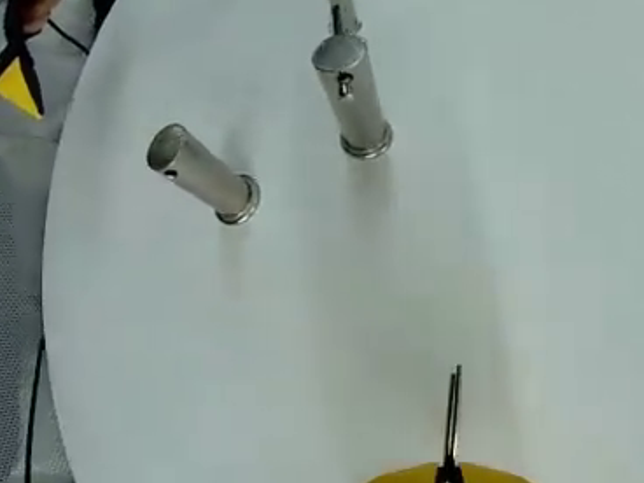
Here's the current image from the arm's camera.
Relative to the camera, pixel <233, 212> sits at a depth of 18 centimeters.
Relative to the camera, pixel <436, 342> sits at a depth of 15 centimeters.
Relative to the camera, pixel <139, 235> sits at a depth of 21 centimeters.
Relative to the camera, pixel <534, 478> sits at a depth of 12 centimeters.
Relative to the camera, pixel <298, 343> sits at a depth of 16 centimeters.
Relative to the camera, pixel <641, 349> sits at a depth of 12 centimeters.
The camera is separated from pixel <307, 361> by 16 centimeters.
